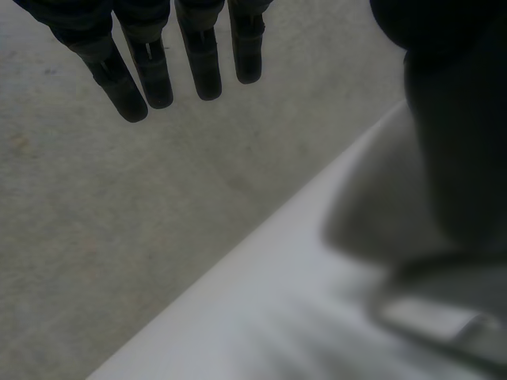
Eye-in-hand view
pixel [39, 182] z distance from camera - 55.6 cm
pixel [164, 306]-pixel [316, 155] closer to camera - pixel [164, 306]
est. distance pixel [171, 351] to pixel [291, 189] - 43.0 cm
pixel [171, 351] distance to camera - 43.8 cm
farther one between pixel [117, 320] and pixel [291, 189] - pixel [291, 189]
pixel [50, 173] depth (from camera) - 56.4 cm
